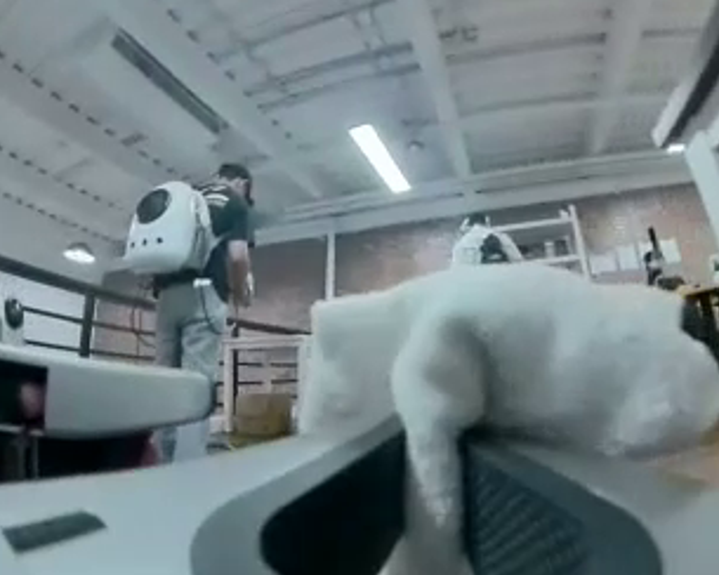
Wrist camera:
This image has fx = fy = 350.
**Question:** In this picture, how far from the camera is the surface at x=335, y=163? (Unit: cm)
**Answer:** 453.9 cm

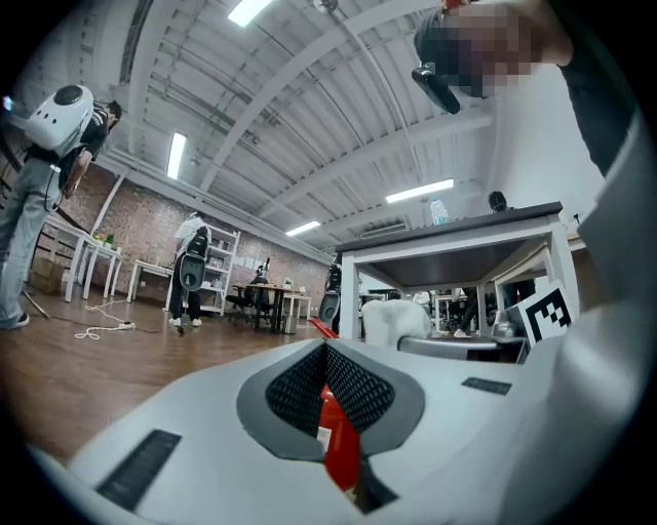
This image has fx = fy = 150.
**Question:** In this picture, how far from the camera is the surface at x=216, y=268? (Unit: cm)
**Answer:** 297.0 cm

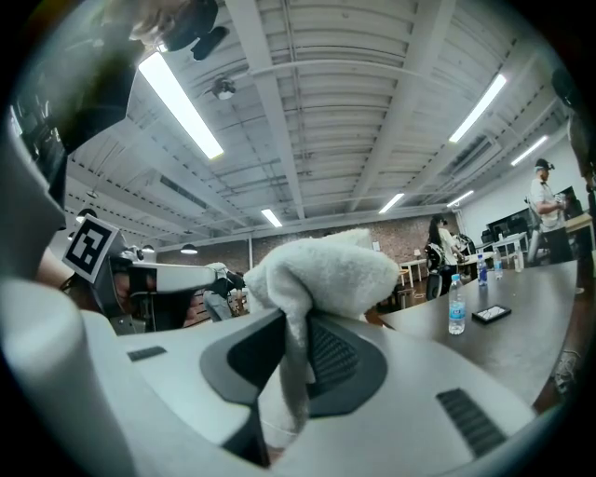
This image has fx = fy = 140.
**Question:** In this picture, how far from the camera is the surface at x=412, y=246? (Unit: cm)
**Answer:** 439.9 cm

